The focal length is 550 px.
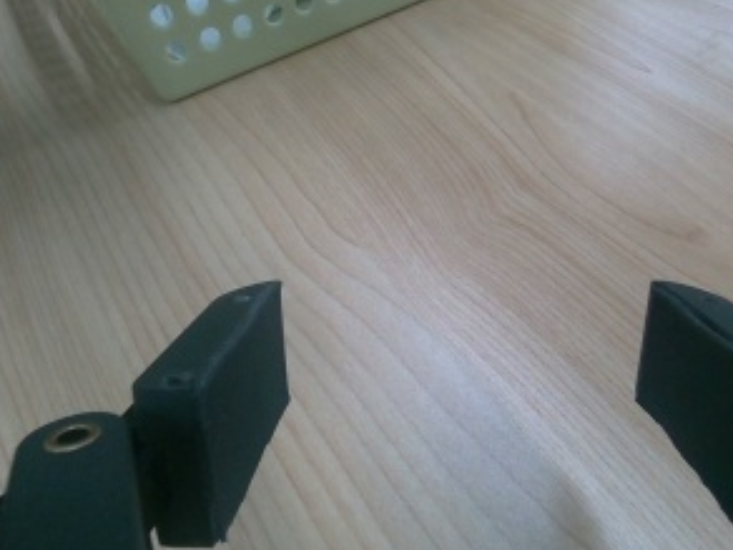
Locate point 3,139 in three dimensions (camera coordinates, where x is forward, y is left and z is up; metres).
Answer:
(0.249, 0.155, 0.058)

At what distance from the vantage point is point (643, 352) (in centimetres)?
9.3

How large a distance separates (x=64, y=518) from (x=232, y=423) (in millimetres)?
24

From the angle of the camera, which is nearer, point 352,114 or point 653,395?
point 653,395

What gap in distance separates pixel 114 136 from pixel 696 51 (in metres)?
0.257

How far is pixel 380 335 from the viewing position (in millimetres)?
166

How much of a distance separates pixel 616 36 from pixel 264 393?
242mm

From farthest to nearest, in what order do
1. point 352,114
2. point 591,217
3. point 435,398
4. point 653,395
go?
point 352,114
point 591,217
point 435,398
point 653,395

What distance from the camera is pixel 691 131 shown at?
0.201 m

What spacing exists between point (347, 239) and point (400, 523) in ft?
0.309

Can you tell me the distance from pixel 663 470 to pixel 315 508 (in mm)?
89

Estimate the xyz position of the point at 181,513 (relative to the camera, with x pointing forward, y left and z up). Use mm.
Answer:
(71, 23, -30)

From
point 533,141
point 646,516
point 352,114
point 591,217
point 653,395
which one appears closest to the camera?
point 653,395

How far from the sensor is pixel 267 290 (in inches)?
3.70

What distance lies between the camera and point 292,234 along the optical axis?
0.638 ft

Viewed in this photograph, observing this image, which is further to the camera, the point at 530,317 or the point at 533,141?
the point at 533,141

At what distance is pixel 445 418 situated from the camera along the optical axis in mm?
147

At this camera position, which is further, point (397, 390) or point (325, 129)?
point (325, 129)

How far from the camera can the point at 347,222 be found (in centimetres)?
19.5

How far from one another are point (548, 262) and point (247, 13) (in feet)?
0.541

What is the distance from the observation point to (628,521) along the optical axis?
0.410 ft

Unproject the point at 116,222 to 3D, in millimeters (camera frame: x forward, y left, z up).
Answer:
(210, 91, 19)

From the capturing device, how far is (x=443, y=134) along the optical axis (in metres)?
0.217
